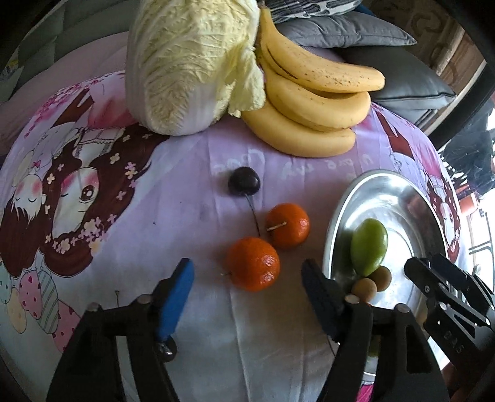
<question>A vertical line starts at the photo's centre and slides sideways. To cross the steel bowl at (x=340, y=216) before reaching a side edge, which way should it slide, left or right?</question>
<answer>Right.</answer>
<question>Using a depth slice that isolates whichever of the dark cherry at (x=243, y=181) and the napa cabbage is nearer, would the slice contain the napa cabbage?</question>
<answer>Yes.</answer>
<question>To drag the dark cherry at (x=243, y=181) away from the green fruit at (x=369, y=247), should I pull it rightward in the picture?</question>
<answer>No.</answer>
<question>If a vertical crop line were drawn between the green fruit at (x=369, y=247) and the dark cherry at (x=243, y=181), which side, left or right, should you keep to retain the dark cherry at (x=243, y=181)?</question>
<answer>Left.</answer>
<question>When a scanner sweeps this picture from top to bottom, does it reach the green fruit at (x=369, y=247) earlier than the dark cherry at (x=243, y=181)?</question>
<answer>No.</answer>
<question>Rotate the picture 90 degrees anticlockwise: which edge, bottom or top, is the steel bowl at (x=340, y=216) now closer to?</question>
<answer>Top.</answer>
